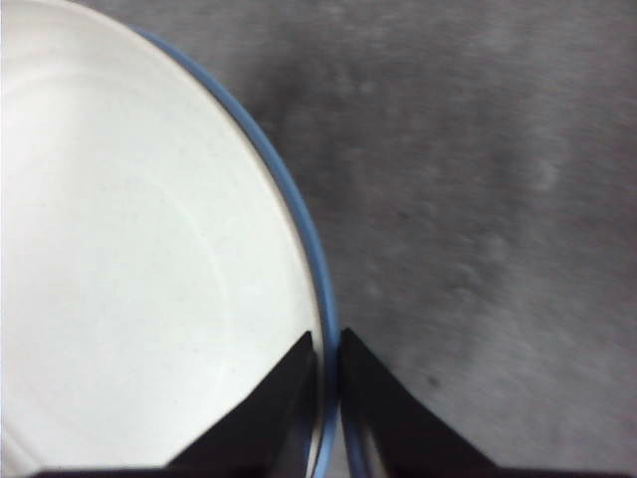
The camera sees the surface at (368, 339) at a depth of 9.6 inches.
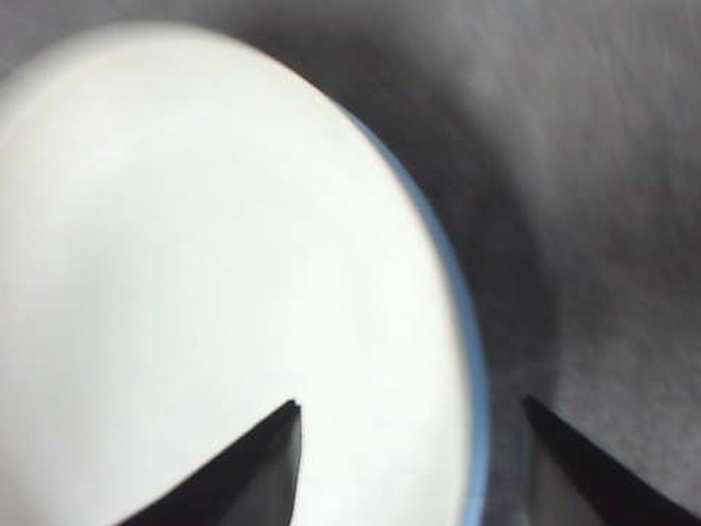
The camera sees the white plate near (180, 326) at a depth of 8.7 inches.
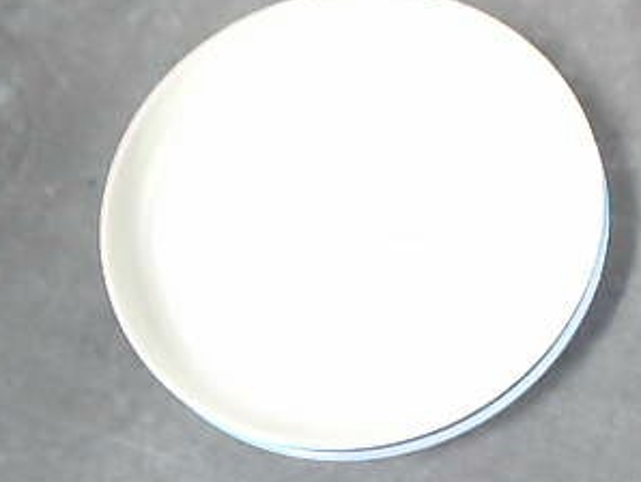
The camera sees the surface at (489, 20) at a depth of 16.4 inches.
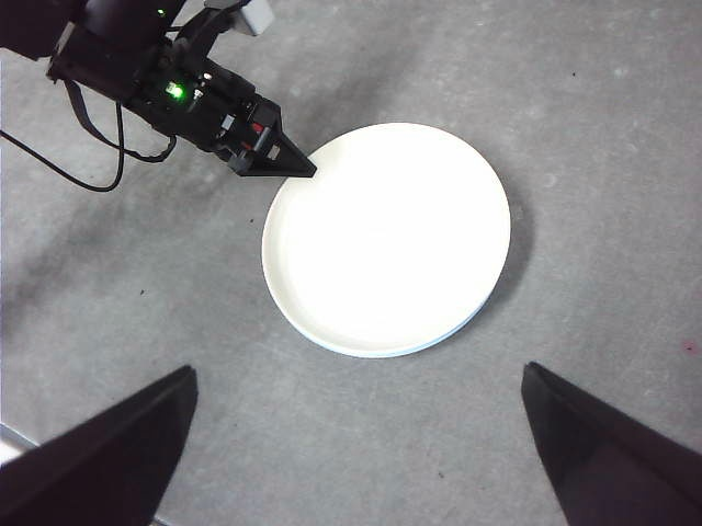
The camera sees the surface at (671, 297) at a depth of 14.3 inches.
